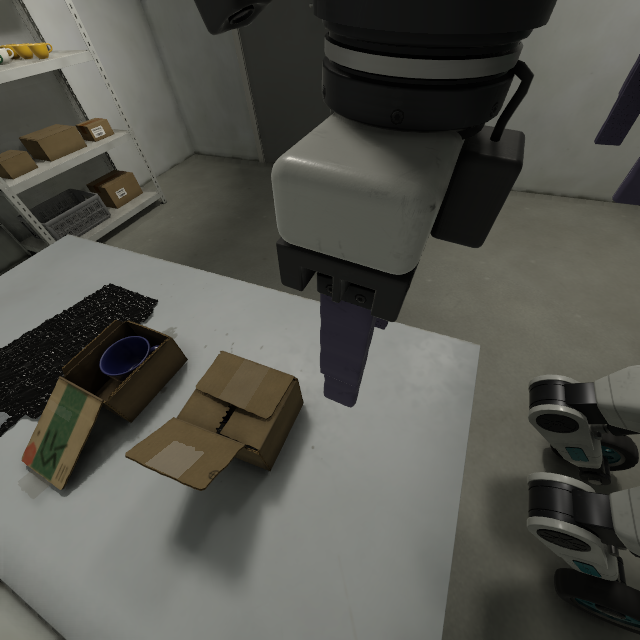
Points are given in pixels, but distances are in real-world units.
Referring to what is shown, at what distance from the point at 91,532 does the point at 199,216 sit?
225.4 centimetres

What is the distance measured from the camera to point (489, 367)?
128.6cm

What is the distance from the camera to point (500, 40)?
7.8 cm

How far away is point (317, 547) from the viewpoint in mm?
388

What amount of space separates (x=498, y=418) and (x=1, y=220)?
118.06 inches

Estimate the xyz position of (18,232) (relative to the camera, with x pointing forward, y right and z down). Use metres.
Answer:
(2.033, -2.023, -0.587)

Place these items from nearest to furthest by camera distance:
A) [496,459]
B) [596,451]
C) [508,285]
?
[596,451] → [496,459] → [508,285]

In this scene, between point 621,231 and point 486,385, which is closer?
point 486,385

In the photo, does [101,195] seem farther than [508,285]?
Yes

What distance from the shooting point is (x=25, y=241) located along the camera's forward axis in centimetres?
205.1

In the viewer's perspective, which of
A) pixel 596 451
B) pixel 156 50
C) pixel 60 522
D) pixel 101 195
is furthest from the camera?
pixel 156 50

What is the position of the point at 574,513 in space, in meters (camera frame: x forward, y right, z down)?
(0.590, 0.495, 0.376)

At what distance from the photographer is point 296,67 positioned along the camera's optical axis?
7.281 ft

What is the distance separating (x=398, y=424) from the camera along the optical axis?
0.483 m

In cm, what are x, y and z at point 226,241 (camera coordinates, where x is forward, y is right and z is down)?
(205.4, -63.4, -53.2)

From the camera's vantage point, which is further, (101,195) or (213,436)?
(101,195)

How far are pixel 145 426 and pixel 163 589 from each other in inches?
9.06

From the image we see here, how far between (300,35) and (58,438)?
2.680 meters

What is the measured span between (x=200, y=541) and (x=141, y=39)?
3.460 meters

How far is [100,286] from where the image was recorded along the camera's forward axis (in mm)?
767

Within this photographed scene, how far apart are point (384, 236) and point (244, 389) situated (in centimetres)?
40.6

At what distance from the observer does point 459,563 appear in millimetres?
878

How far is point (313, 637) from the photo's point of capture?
13.21 inches
